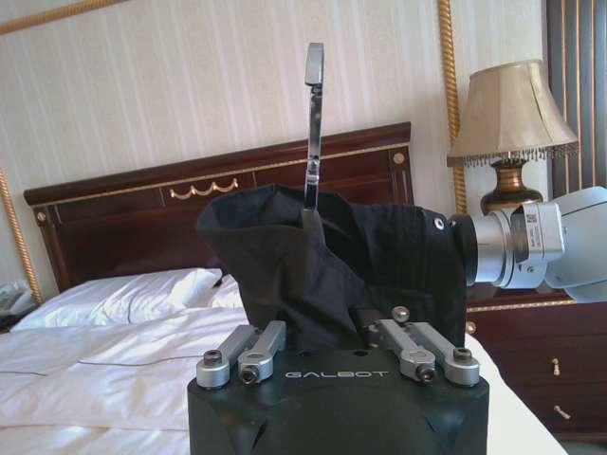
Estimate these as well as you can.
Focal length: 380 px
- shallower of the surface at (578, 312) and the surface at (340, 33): The surface at (578, 312)
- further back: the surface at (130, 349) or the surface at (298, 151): The surface at (298, 151)
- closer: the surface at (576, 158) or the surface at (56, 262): The surface at (576, 158)
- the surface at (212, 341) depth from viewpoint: 1.0 m
